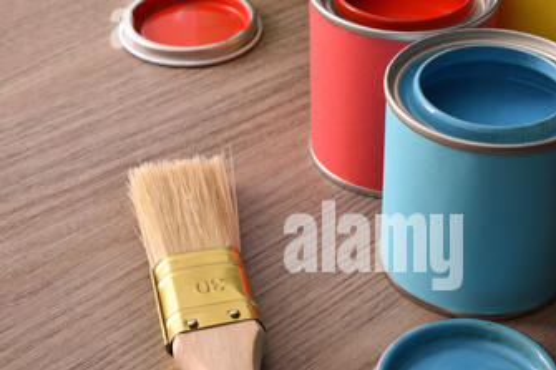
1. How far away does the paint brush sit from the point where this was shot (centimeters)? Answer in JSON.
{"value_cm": 48.5}
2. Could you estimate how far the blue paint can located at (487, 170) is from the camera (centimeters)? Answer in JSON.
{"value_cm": 47.7}
